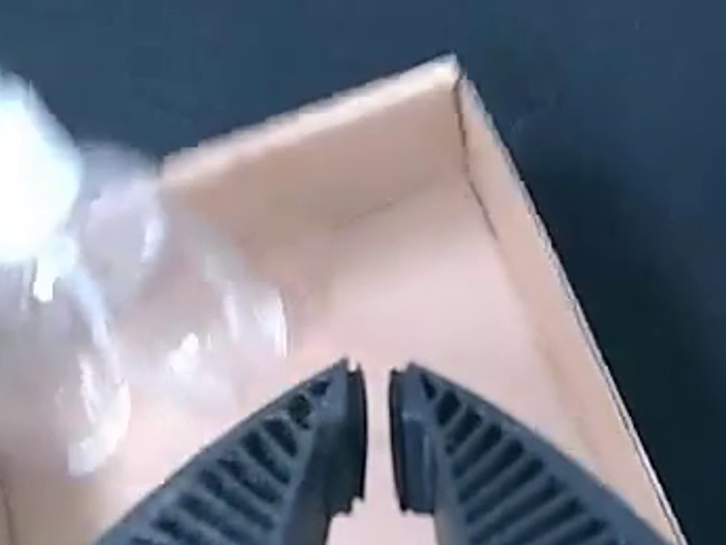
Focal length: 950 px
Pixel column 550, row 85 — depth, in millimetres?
277 millimetres
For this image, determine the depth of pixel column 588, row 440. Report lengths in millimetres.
246 millimetres
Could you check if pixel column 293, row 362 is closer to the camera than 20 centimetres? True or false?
false
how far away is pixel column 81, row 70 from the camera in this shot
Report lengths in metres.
0.309 metres
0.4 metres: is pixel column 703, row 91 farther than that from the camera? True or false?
false
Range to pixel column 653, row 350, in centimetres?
24.9 centimetres
